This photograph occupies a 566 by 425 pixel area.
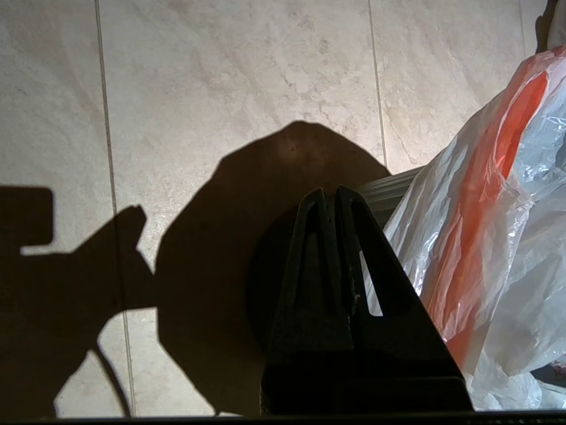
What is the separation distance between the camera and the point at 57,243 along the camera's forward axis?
32.3 cm

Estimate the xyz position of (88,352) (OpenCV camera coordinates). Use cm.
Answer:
(-16.4, 11.8, 32.7)

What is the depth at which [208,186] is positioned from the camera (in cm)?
37.8

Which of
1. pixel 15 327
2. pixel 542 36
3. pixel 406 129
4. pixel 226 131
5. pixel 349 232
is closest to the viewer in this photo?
pixel 349 232

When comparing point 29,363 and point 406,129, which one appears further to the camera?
point 406,129

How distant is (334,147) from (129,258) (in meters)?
0.25

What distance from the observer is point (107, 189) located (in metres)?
0.34

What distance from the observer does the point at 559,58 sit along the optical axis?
149 millimetres

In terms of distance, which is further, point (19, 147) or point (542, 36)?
point (542, 36)

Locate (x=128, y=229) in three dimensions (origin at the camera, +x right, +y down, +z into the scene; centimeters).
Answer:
(-13.8, 1.6, 34.6)

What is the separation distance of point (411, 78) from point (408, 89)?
1.6 cm

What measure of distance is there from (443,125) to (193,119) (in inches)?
13.12

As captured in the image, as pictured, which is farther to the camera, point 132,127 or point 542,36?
point 542,36

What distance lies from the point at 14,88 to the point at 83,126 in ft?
0.19

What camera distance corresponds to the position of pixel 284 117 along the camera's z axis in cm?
41.7

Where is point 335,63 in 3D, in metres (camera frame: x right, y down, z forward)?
(0.062, -0.175, 0.448)

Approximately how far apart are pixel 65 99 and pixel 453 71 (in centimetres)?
47.6

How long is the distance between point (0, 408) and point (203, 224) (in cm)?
21.3

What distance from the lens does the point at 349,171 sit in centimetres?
44.5

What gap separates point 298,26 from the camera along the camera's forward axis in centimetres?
43.1

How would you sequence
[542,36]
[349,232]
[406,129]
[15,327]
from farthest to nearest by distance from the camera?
[542,36], [406,129], [15,327], [349,232]

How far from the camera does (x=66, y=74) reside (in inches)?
13.21

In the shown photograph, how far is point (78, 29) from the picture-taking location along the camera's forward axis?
0.34m
